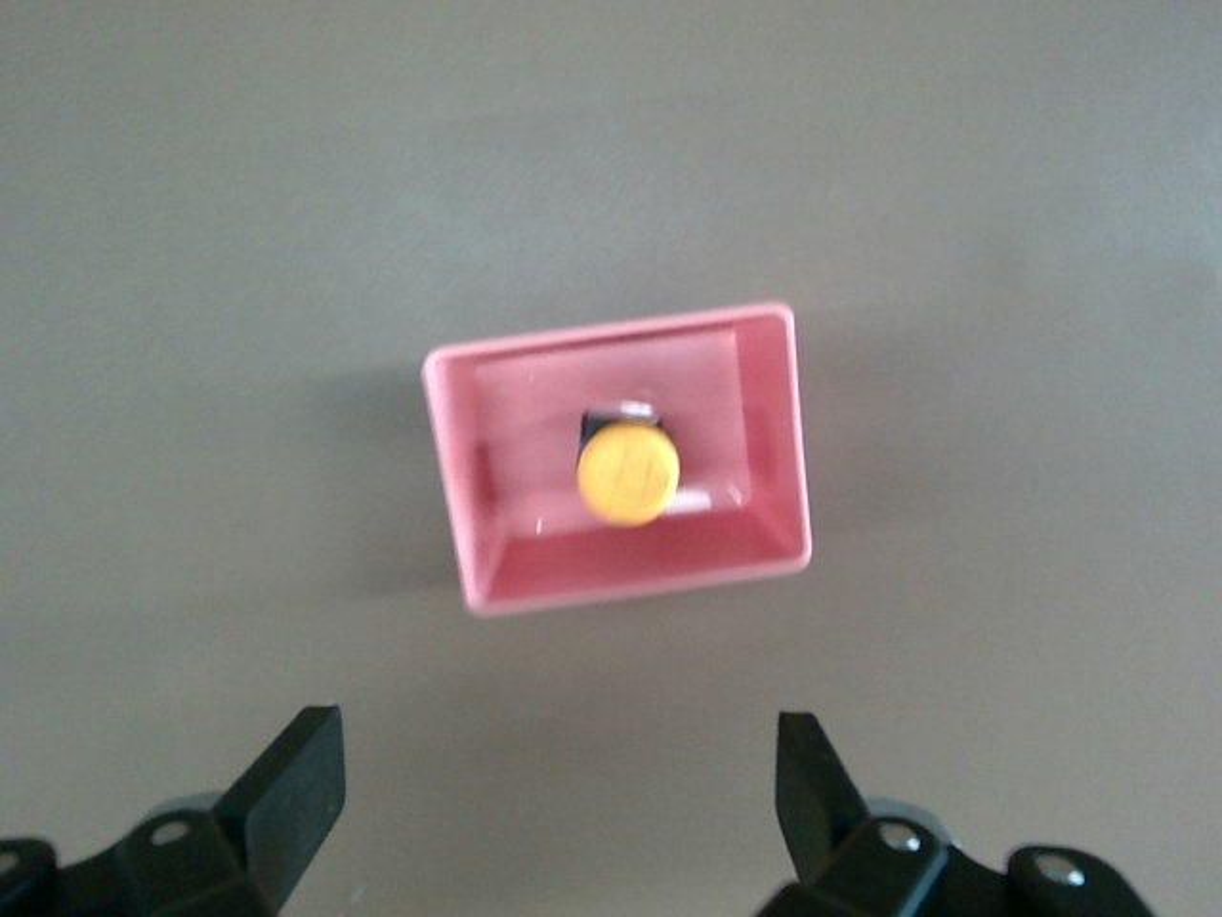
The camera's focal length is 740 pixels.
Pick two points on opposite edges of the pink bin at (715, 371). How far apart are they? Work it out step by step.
Physical size ~ 14.5 cm
Edge pixels: (443, 484), (801, 435)
Size in the image = sqrt((801 - 443)**2 + (484 - 435)**2) = 361 px
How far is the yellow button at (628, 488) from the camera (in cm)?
28.7
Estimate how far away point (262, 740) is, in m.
0.384
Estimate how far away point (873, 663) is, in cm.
39.7
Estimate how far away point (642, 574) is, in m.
0.328
